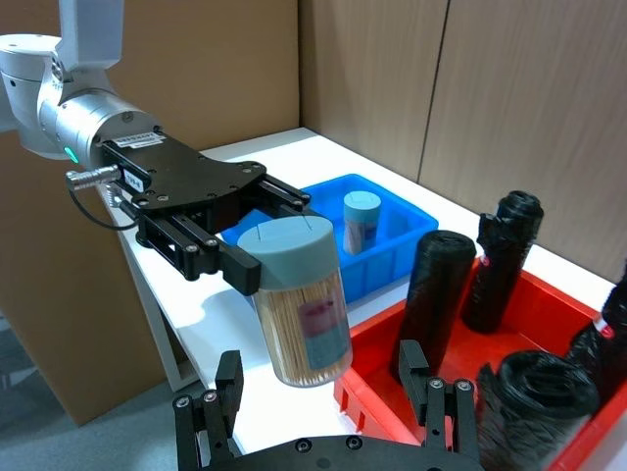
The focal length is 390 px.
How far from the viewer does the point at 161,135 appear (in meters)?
0.265

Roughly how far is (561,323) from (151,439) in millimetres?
991

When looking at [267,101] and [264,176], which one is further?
[267,101]

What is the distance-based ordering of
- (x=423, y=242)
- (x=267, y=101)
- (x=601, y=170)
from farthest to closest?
(x=267, y=101) > (x=601, y=170) > (x=423, y=242)

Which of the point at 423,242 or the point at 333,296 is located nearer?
the point at 333,296

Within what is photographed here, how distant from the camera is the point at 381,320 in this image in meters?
0.353

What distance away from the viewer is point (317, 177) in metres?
0.748

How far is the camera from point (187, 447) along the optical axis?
0.125 meters

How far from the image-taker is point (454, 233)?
303 millimetres

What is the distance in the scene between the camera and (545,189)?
0.539m

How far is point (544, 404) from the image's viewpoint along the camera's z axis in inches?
7.40

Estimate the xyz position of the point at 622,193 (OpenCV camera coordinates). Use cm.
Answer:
(37.8, -5.1, 46.4)

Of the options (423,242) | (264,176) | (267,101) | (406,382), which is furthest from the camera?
(267,101)

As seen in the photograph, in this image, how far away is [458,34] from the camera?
565 millimetres

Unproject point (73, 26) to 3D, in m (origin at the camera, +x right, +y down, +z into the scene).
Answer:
(-0.137, -0.121, 0.221)

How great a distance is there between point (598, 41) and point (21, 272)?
0.968 m

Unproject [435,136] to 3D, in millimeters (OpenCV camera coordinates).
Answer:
(213, -170, 660)

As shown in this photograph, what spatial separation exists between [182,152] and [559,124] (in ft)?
1.585

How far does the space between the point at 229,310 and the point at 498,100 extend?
18.56 inches

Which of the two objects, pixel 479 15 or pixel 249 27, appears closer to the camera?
pixel 479 15

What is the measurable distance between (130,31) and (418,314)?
26.08 inches

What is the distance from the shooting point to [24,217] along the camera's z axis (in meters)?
0.682

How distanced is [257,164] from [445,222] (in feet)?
1.483
